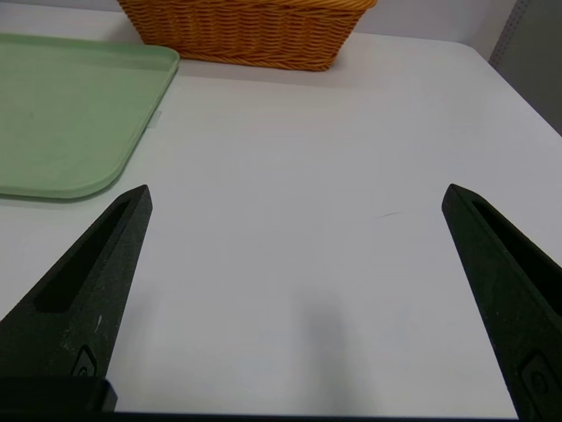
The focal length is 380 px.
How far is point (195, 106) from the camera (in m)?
0.369
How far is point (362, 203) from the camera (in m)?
0.281
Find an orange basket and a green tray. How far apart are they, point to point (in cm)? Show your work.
Orange basket: at (287, 34), depth ~ 40.9 cm
Green tray: at (19, 110), depth ~ 33.8 cm
Difference in the image plane ~ 26.5 cm
Depth difference = 40.9 - 33.8 = 7.1 cm
Distance = sqrt(difference in the image plane**2 + depth difference**2) = sqrt(26.5**2 + 7.1**2) = 27.4 cm
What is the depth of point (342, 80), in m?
0.440
